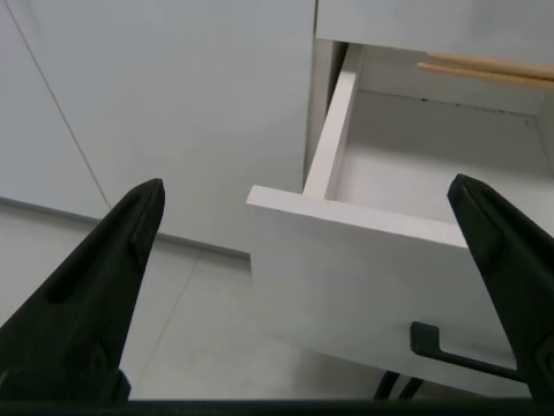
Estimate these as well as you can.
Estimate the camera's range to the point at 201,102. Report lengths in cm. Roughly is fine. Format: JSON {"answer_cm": 48}
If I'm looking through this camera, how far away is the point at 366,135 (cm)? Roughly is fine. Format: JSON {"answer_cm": 55}
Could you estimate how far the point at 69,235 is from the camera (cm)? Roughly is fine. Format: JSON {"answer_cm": 87}
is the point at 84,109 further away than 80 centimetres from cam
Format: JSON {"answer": false}
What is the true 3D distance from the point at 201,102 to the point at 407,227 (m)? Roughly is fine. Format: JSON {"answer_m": 0.34}
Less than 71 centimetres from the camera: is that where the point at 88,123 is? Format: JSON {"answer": true}
